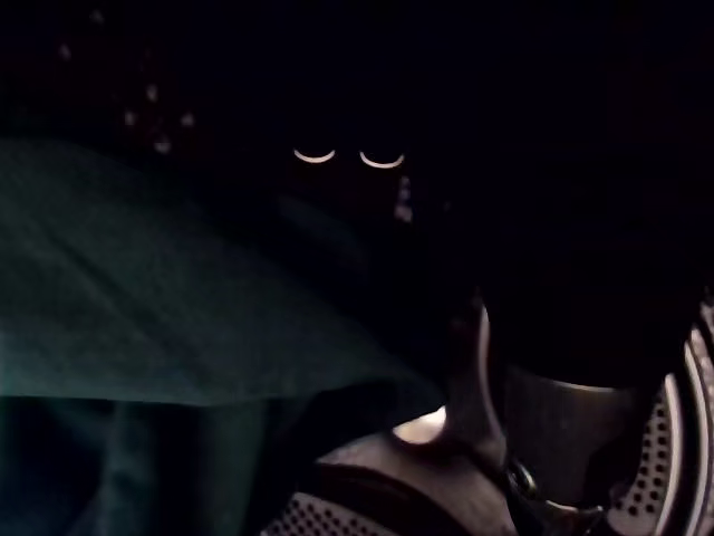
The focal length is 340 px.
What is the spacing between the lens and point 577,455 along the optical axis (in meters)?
0.091

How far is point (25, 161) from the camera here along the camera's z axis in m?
0.081

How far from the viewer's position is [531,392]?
8.9 cm

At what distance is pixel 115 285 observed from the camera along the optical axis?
83mm

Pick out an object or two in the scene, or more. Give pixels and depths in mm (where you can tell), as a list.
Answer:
- teal cloth [167,302]: 84 mm
- perforated drum wall [324,518]

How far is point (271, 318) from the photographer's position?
0.287ft

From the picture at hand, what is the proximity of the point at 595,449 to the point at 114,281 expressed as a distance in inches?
5.15

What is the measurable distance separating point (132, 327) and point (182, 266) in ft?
0.061

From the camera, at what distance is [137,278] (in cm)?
8.3

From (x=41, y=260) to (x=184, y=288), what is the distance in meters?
0.033

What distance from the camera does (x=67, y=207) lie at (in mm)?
83

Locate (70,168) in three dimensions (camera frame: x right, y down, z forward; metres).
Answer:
(-0.074, -0.028, 0.085)

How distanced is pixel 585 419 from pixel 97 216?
13.3 centimetres

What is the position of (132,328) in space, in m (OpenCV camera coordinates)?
(-0.056, 0.012, 0.082)

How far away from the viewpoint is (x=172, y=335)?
0.274 ft
